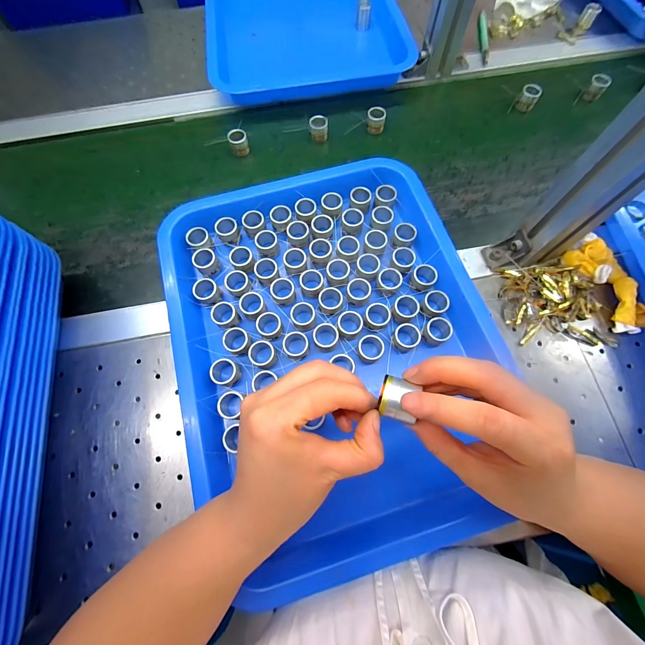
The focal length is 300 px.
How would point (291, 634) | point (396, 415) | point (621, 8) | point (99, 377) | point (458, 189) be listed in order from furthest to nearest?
point (621, 8)
point (458, 189)
point (99, 377)
point (291, 634)
point (396, 415)

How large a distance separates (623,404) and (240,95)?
60.4 cm

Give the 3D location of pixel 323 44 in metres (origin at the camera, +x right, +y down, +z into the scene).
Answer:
(0.001, -0.477, 0.512)

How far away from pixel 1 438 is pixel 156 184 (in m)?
0.323

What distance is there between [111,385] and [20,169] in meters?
0.369

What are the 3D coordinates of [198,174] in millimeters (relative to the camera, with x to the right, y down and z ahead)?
(-168, -201, 404)

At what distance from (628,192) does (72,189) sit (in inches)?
23.66

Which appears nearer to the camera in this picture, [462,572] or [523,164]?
[462,572]

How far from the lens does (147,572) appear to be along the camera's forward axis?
0.630 feet

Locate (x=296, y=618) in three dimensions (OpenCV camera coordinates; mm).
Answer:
(-18, 207, 209)

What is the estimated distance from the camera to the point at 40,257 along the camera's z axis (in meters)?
0.292

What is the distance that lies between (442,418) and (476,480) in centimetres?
6.0

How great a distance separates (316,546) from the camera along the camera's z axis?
0.836 feet

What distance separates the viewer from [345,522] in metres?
0.266

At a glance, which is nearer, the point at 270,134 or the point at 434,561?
the point at 434,561

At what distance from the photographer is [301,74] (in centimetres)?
49.8

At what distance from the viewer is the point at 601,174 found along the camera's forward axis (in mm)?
237

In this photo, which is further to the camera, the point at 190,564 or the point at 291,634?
the point at 291,634

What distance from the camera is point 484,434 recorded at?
0.144 m

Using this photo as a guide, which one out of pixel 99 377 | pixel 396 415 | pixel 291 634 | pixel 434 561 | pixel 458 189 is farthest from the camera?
pixel 458 189

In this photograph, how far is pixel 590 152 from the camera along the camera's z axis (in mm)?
240

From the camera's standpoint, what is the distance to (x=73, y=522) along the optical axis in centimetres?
26.5

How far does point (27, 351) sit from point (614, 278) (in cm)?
58.4
